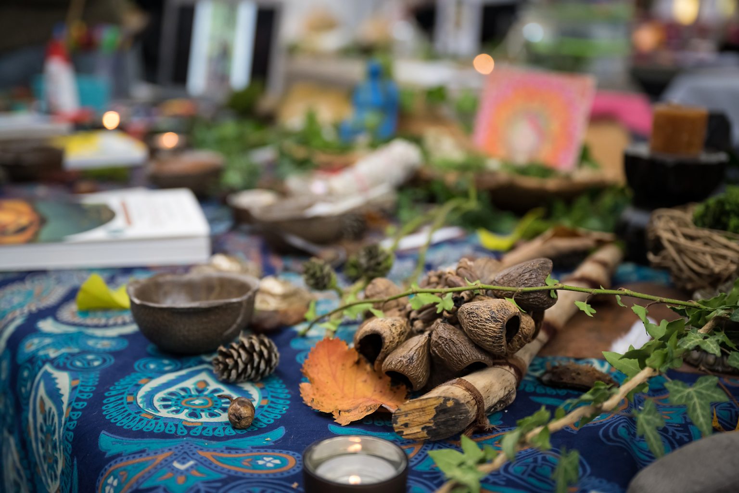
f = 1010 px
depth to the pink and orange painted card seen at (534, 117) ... 142.5 cm
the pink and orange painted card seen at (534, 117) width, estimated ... 15.9 cm
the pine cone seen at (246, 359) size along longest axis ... 5.4 cm
